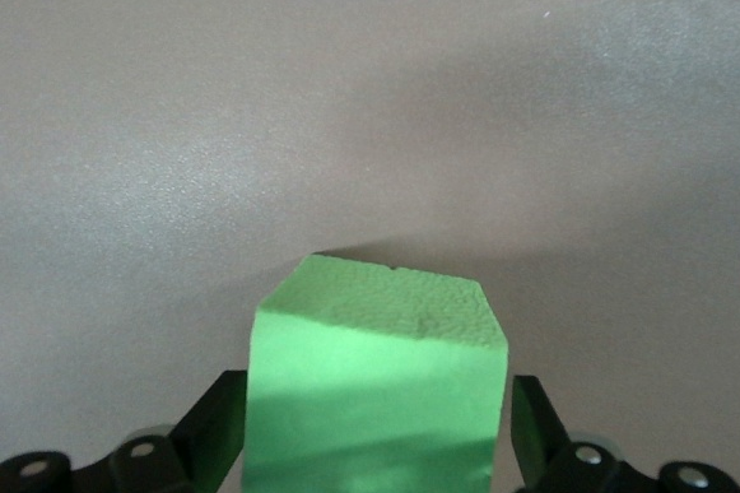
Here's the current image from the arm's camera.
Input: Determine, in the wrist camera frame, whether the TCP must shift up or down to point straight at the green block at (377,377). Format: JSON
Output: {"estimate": "up"}
